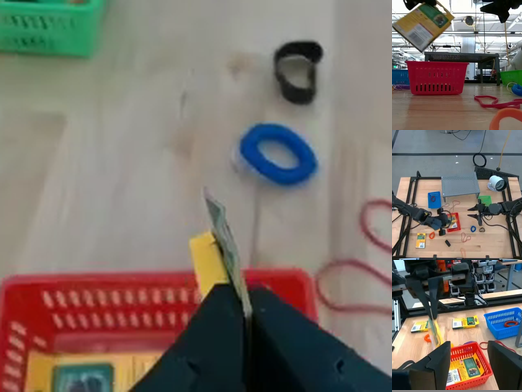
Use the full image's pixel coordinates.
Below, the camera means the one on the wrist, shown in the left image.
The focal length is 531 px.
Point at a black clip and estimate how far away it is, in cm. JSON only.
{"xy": [296, 71], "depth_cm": 39.8}
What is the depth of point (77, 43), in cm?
39.4
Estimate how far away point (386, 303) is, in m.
0.310
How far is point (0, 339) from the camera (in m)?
0.245
